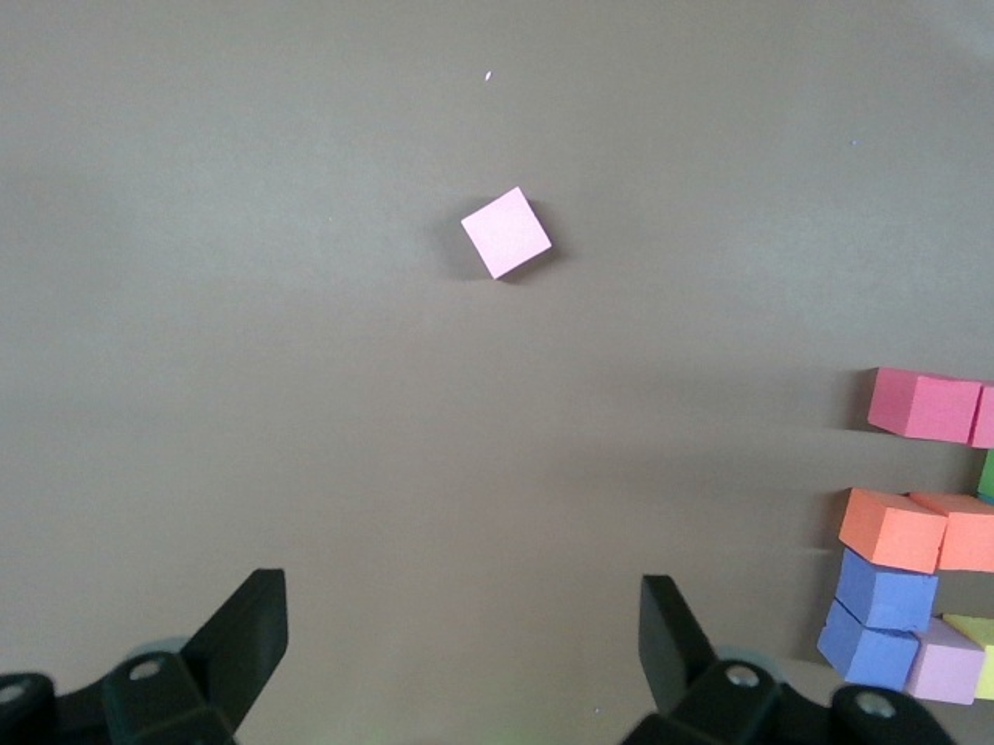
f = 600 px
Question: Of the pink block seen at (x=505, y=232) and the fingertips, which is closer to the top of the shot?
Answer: the pink block seen at (x=505, y=232)

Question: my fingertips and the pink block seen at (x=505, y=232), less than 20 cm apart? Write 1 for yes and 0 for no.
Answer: 0

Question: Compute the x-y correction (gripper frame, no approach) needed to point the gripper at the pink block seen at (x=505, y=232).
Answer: right by 1.3 cm, up by 16.0 cm

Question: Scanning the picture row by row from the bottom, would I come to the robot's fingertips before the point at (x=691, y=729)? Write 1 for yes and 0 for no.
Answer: 0

